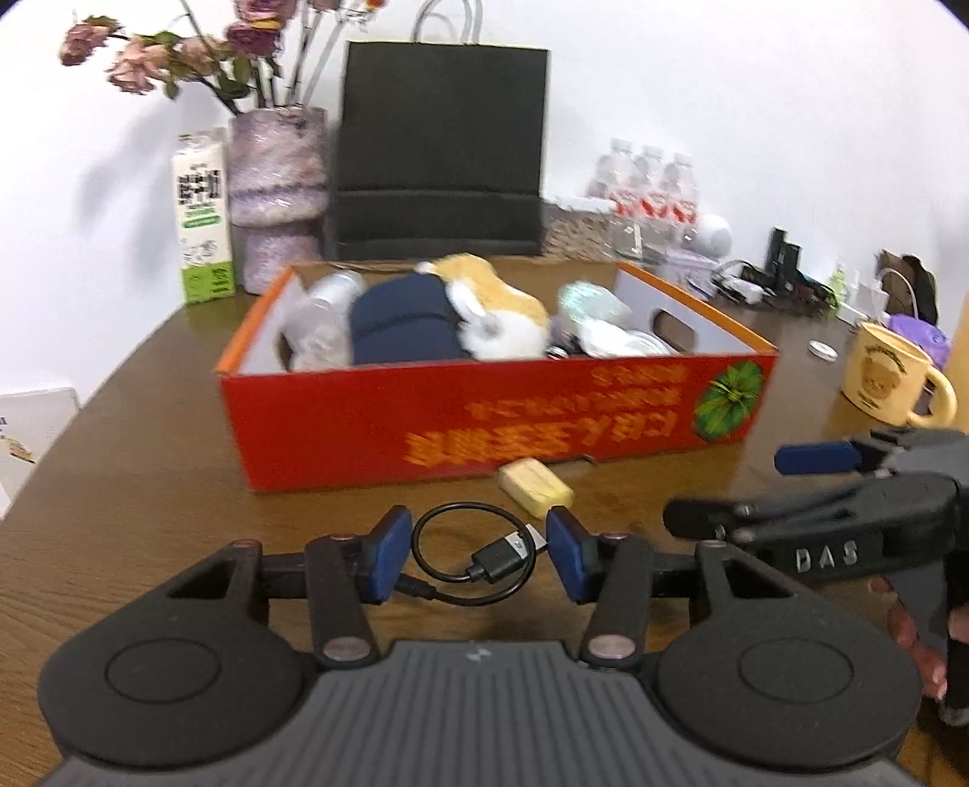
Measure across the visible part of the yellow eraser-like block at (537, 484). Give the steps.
Real span ≈ 2.4 cm
Edge pixels: (519, 504), (550, 470)
Span in pixels = √((550 - 519)² + (504 - 470)²) = 46 px
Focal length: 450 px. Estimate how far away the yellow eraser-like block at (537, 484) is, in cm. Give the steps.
Distance = focal length · real span / span in pixels = 450 · 2.4 / 46 = 23.5 cm
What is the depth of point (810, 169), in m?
0.671
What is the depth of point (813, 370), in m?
0.419
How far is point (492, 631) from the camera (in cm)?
16.1
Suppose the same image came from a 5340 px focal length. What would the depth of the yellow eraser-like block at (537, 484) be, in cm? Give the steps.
Distance = focal length · real span / span in pixels = 5340 · 2.4 / 46 = 278.6 cm
